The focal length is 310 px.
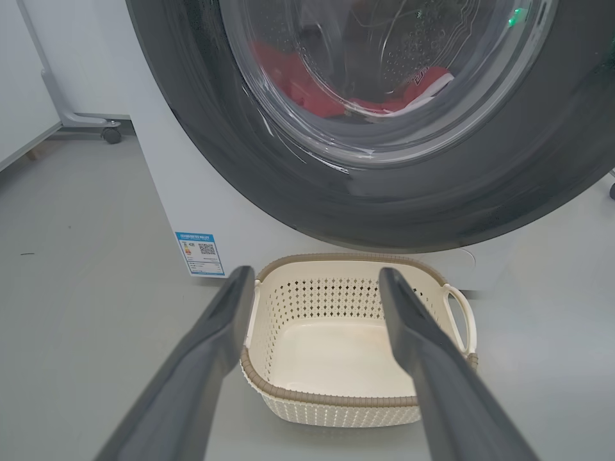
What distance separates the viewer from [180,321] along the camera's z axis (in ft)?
1.834

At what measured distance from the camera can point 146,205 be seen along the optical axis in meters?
0.834

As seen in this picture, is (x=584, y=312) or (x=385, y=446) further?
(x=584, y=312)

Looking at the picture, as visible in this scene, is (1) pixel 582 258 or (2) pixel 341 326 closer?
(2) pixel 341 326

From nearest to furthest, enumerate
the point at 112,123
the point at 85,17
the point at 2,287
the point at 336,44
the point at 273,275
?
the point at 336,44
the point at 273,275
the point at 2,287
the point at 85,17
the point at 112,123

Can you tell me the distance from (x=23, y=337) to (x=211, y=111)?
527 mm

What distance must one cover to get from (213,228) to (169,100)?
21.5 cm

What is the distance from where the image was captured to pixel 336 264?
19.37 inches

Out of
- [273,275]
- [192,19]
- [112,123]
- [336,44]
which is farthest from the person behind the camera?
[112,123]

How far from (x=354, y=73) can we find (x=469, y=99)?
0.479 ft

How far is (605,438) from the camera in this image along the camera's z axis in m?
0.390

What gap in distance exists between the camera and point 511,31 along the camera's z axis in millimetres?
320

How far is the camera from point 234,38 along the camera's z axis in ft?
1.183

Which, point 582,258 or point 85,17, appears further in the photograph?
point 85,17

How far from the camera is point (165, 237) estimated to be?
2.416 feet

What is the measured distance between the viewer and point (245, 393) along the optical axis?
45.9 centimetres

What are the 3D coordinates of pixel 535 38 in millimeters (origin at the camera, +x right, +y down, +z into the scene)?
(229, -195, 301)

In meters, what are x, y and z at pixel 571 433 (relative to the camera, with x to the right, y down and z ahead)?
(0.381, 0.292, 0.400)

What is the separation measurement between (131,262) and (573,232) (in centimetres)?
105.8

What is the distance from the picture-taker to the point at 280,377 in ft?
1.547

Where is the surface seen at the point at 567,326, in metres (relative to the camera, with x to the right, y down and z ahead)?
(0.483, 0.179, 0.536)

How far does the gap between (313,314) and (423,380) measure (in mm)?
484

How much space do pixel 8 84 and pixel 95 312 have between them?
77.0 centimetres
